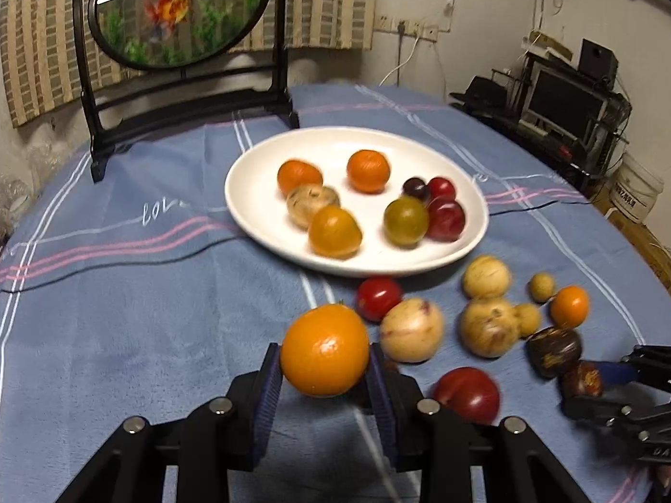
The distance between the lens and the blue cloth @ [135, 329] is 18.0 cm.
Depth-wise, of the orange @ [324, 351] and the white plate @ [255, 199], the nearer is the orange.
The real width of the orange @ [324, 351] is roughly 3.4 cm.
